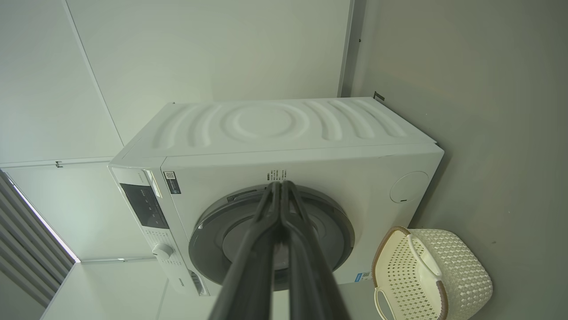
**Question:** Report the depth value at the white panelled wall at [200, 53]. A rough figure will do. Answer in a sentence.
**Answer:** Looking through the camera, the white panelled wall at [200, 53] is about 0.90 m away.

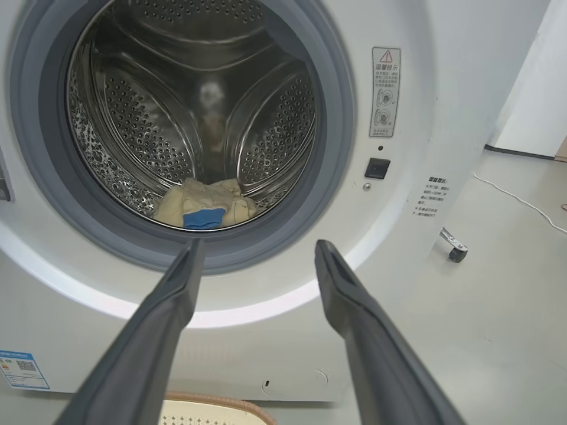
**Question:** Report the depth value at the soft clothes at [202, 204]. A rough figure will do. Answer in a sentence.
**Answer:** Looking through the camera, the soft clothes at [202, 204] is about 0.46 m away.

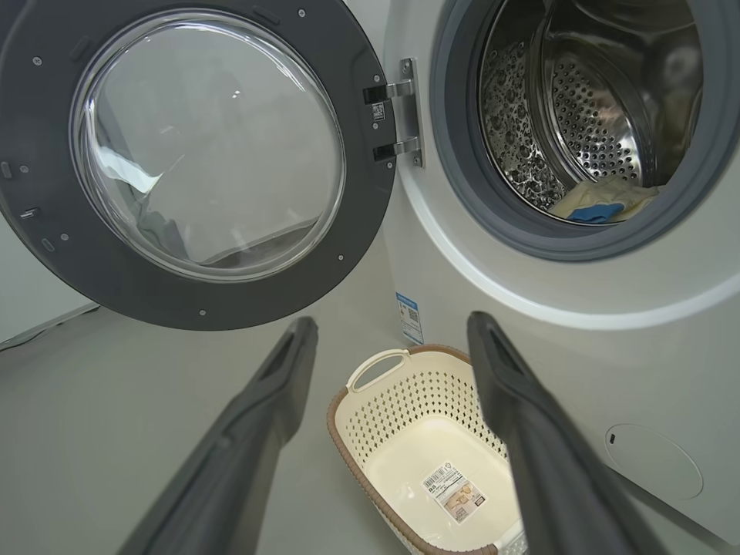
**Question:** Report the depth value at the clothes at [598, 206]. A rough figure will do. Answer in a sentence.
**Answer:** Looking through the camera, the clothes at [598, 206] is about 0.48 m away.

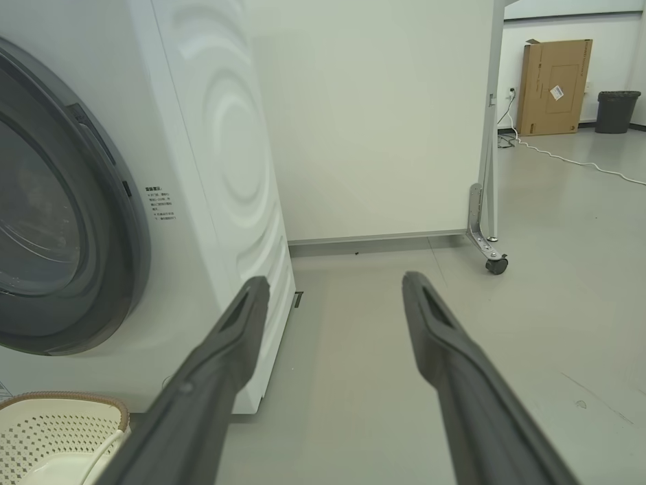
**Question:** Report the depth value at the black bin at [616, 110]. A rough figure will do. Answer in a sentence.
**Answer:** Looking through the camera, the black bin at [616, 110] is about 2.41 m away.

